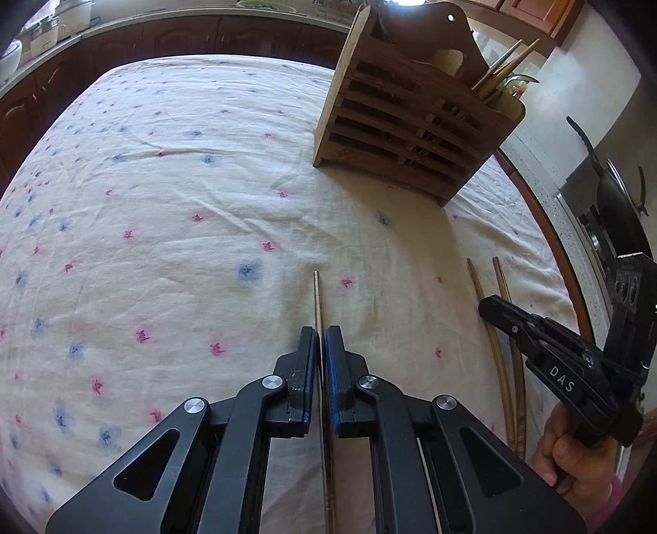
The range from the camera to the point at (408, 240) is 18.5 centimetres.
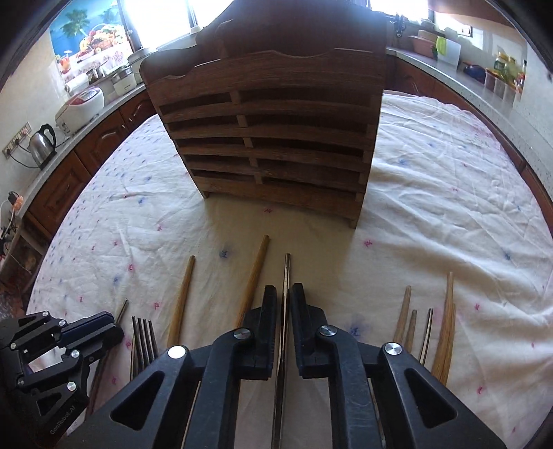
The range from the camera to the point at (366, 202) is 15.9 centimetres.
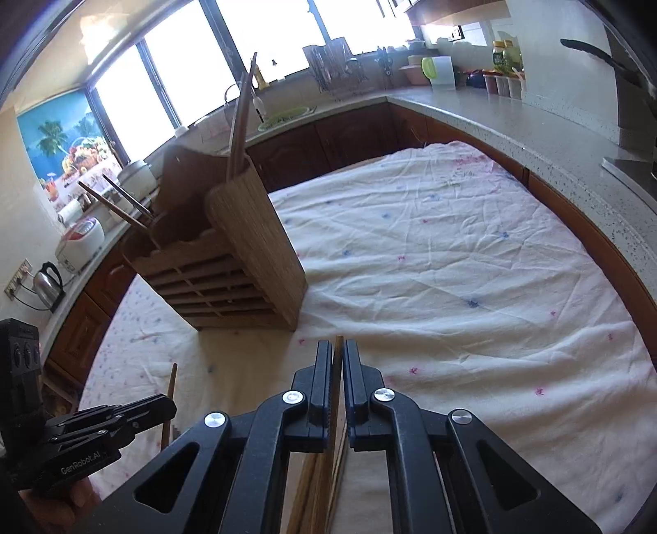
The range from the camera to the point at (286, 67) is 121.2 centimetres.
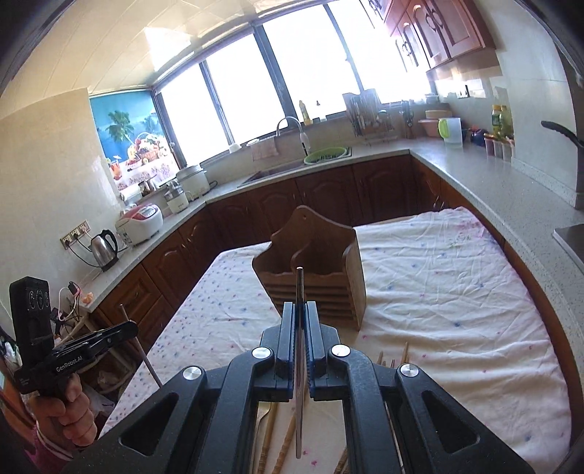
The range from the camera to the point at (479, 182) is 47.9 centimetres.
